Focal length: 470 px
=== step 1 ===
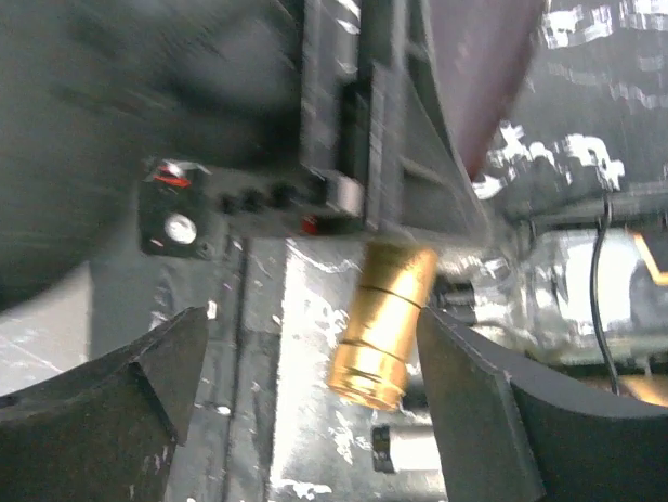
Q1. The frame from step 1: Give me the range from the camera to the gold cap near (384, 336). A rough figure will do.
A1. 17 cm

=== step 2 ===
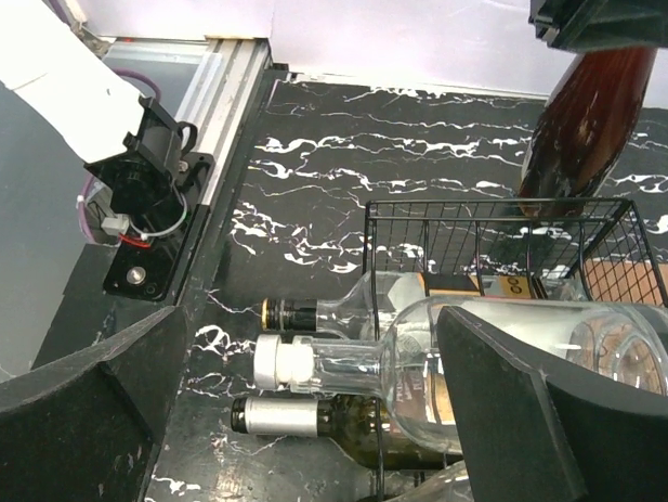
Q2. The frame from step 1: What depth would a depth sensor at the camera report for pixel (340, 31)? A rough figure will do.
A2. 14 cm

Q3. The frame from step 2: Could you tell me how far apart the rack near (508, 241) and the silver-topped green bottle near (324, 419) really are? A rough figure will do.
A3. 28 cm

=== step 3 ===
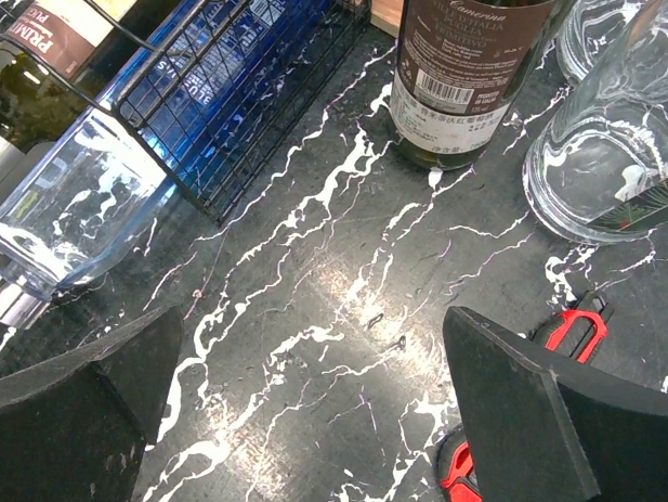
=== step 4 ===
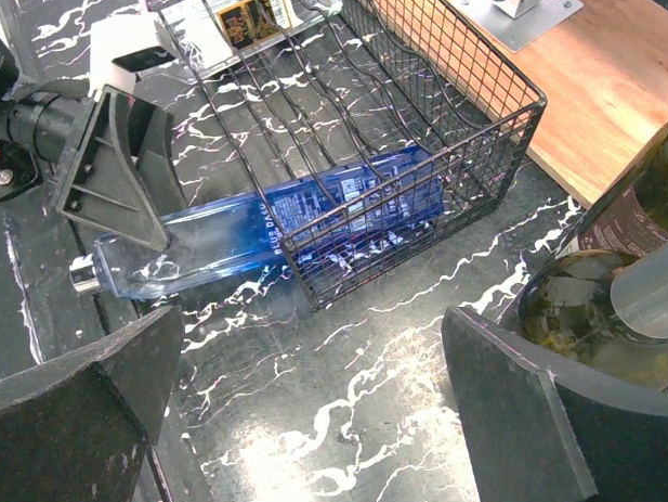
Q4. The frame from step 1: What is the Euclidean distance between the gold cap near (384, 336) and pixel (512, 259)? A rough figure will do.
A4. 20 cm

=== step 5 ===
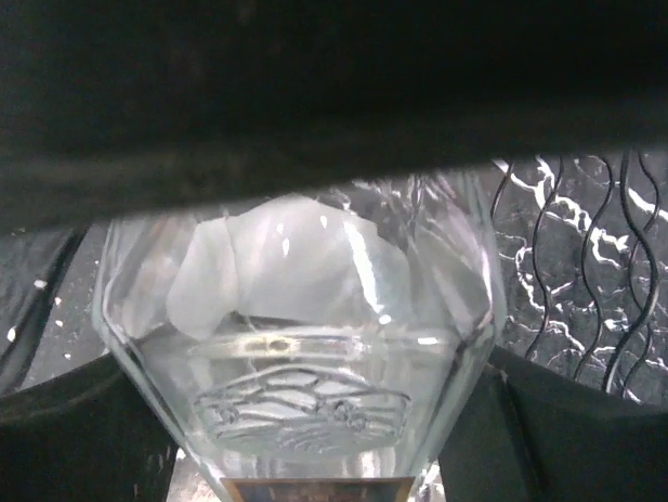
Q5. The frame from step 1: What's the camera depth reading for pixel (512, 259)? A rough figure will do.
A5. 33 cm

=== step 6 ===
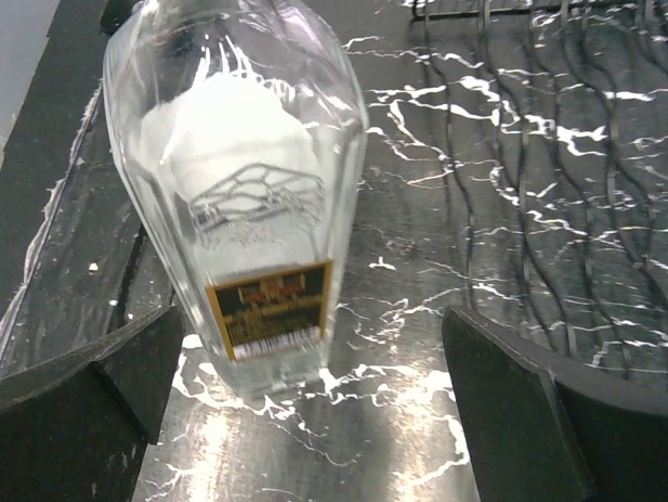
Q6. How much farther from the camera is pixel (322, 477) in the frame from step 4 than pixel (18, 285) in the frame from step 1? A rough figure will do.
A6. 31 cm

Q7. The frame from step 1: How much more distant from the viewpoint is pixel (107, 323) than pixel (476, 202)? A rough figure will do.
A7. 17 cm

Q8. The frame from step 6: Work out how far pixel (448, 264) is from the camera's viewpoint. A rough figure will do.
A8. 31 cm

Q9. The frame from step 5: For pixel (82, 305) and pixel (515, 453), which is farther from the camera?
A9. pixel (82, 305)

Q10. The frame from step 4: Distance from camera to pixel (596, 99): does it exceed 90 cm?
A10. no

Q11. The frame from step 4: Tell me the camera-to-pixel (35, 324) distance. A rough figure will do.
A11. 45 cm

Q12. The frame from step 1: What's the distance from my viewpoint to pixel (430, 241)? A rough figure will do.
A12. 17 cm

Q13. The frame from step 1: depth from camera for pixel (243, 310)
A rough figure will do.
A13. 36 cm

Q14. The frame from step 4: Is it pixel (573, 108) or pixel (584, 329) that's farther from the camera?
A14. pixel (573, 108)

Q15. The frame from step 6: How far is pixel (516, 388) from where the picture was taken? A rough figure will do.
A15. 10 cm

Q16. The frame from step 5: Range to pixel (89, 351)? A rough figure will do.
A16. 23 cm

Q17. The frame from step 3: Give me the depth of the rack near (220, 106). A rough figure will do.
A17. 29 cm

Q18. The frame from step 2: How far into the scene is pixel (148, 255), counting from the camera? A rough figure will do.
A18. 50 cm

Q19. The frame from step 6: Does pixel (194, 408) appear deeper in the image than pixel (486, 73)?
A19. no

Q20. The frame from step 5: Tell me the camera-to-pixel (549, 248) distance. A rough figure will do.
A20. 31 cm

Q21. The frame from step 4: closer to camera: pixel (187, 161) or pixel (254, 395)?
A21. pixel (254, 395)

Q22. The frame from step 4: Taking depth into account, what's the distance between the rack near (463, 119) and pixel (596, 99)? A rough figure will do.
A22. 13 cm

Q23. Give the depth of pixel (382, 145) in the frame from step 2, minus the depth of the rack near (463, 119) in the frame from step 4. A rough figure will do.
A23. 10 cm

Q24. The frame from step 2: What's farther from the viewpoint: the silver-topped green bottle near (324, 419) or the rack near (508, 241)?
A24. the rack

